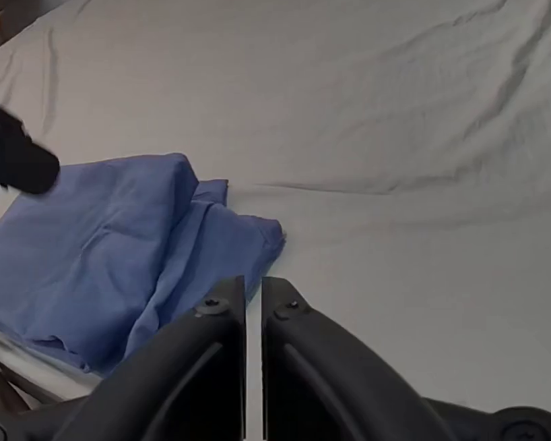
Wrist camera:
Input: Does the surface at 55,168 or the surface at 50,22 sit farther from the camera?
Output: The surface at 50,22
Input: is the camera less than 90 cm away from the surface at 254,133
Output: Yes
Input: How far does the surface at 521,102 lie from the point of view of this shot? Report lengths in centimeters.
Output: ~33.0 cm
Input: How far away does the surface at 347,357 sit from the point where this was shot? Report lengths in centimeters.
Output: ~7.5 cm
Input: How far is the surface at 55,168 away from the surface at 254,133? Report lengths in centimeters.
Output: ~21.7 cm
Input: Depth comparison between the surface at 82,437 and the surface at 329,364: which is farther?
Output: The surface at 329,364
Input: Length of the straight line joining the surface at 521,102 and the surface at 329,364? Report lengths in centimeters.
Output: ~38.0 cm
